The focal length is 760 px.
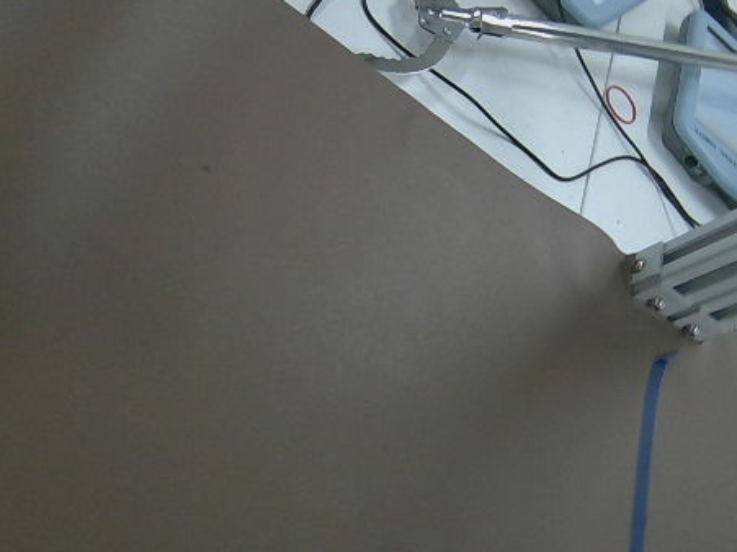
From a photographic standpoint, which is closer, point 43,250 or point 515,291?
point 43,250

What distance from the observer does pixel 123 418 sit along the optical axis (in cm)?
30.6

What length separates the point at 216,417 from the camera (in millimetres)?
316

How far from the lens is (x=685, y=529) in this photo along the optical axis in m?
0.338

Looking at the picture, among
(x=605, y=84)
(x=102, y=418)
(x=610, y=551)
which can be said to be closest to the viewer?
(x=102, y=418)

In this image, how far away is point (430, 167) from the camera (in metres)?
0.410

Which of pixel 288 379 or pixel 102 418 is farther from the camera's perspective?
pixel 288 379

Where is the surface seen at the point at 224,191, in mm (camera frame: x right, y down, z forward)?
(-69, -41, 371)

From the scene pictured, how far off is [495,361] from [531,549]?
0.087 metres

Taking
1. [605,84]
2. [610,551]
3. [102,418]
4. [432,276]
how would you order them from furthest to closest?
[605,84] → [432,276] → [610,551] → [102,418]

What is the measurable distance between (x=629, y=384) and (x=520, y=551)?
105mm

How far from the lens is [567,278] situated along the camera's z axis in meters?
0.394

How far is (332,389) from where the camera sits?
33.4 cm

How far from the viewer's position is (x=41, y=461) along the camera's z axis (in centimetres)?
29.0

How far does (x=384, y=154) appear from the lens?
0.407 metres

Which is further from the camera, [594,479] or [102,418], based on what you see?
[594,479]

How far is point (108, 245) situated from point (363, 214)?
4.80 inches

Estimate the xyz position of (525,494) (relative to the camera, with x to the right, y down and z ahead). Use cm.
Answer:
(6.9, 9.6, 33.0)

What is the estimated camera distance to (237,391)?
32.4 centimetres

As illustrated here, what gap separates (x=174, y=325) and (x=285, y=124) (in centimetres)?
12.9

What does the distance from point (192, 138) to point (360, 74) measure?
108 millimetres

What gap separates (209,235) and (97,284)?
2.18 inches

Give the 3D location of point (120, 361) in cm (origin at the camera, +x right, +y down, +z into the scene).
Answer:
(-10.3, 3.6, 31.7)
